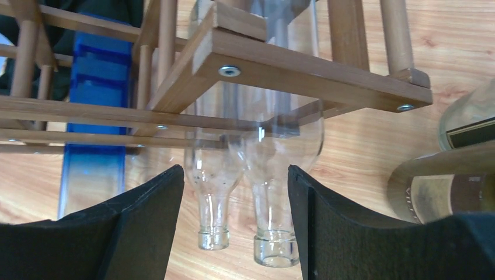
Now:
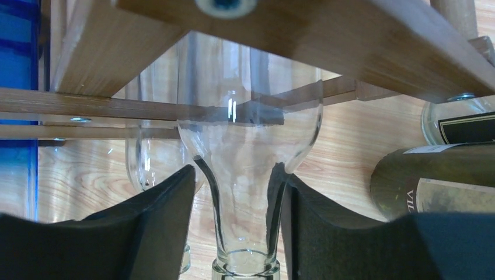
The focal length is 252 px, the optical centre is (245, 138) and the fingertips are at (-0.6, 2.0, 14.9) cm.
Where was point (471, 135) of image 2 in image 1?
[471, 142]
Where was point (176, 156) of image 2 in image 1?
[220, 162]
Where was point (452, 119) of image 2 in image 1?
[456, 129]
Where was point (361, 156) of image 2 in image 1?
[379, 165]
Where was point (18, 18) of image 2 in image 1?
[119, 65]
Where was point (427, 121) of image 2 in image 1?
[439, 132]
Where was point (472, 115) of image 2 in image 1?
[470, 124]
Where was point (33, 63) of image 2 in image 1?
[124, 92]
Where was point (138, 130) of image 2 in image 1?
[194, 140]
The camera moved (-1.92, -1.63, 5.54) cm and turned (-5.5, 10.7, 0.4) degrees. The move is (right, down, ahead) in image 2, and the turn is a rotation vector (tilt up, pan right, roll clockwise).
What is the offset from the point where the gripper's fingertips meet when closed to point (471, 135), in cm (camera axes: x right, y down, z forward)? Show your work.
Match in image 1: (471, 142)
Lens distortion: small
With the camera's turn undone = (471, 142) rotated by (5.5, -10.7, -0.4) degrees = (398, 118)
Parallax in x = 398 - 471 = -73 px
Pixels from centre = 398 - 245 = 153 px
Depth = (focal length * move right - pixels from centre * move ahead) / parallax = (252 * (-1.92) - 153 * 5.54) / (-73) = (-483.84 - 847.62) / (-73) = -1331.46 / (-73) = 18.2 cm
Right of the camera ≈ 16.6 cm
Down from the camera ≈ -0.2 cm
Offset = (right, down, depth) - fingertips = (16.6, -0.2, 18.2) - (-0.6, 2.0, 14.9) = (17.2, -2.2, 3.3) cm
If I closed now, would that point be between the fingertips? no
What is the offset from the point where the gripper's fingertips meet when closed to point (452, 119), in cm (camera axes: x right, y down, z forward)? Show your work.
Match in image 1: (456, 129)
Lens distortion: small
With the camera's turn undone = (456, 129) rotated by (5.5, -10.7, -0.4) degrees = (387, 106)
Parallax in x = 387 - 452 = -65 px
Pixels from centre = 387 - 245 = 142 px
Depth = (focal length * move right - pixels from centre * move ahead) / parallax = (252 * (-1.92) - 142 * 5.54) / (-65) = (-483.84 - 786.68) / (-65) = -1270.52 / (-65) = 19.5 cm
Right of the camera ≈ 16.3 cm
Down from the camera ≈ -1.5 cm
Offset = (right, down, depth) - fingertips = (16.3, -1.5, 19.5) - (-0.6, 2.0, 14.9) = (16.9, -3.5, 4.6) cm
If I closed now, would that point be between the fingertips? no
